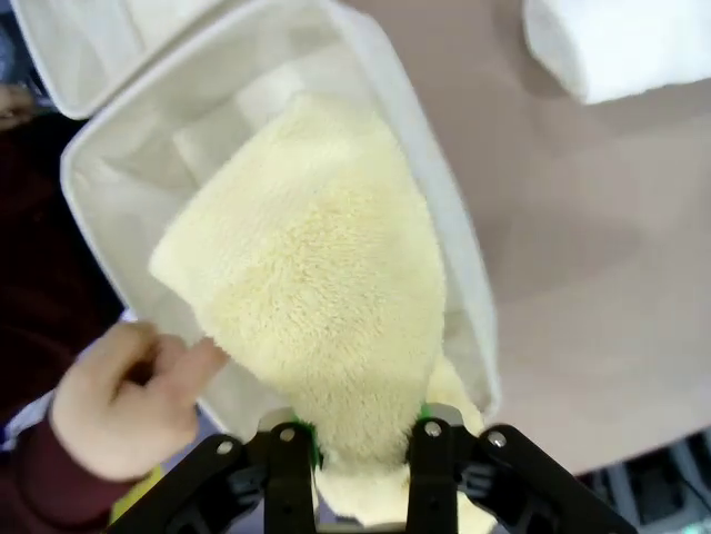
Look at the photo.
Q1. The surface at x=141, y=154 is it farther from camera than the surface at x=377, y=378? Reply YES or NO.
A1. YES

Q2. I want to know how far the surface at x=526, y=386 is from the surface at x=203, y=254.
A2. 15.5 in

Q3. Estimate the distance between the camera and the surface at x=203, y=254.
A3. 4.1 in

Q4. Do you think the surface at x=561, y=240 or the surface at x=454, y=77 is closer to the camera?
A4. The surface at x=454, y=77

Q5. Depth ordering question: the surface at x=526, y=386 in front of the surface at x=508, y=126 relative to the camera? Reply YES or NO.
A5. NO

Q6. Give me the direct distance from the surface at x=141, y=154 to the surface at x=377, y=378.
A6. 10.9 in

